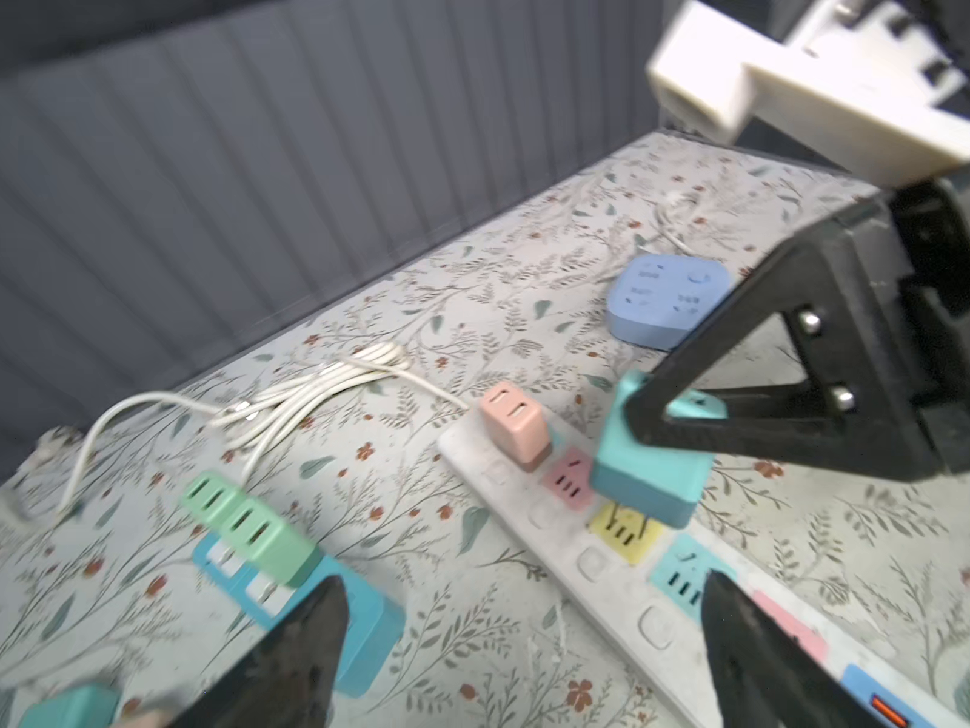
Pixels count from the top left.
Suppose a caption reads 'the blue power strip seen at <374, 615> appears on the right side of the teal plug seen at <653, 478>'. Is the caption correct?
no
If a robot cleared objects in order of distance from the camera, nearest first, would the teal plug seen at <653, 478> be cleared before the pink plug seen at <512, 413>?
yes
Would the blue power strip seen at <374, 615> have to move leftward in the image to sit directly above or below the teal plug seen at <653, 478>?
no
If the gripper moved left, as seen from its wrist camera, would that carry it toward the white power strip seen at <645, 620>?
no
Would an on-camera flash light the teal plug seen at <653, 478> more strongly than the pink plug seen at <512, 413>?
yes
